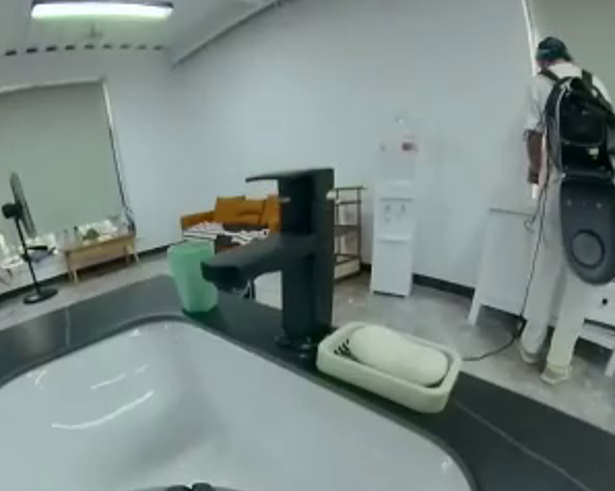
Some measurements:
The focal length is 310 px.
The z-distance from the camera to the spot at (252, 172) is 3969 millimetres.
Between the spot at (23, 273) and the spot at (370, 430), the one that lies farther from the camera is the spot at (23, 273).
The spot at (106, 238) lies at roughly 3601 millimetres from the camera.
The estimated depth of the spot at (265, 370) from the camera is 321 millimetres.
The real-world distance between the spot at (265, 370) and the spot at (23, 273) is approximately 4318 millimetres.
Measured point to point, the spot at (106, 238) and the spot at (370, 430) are 4279 millimetres apart.
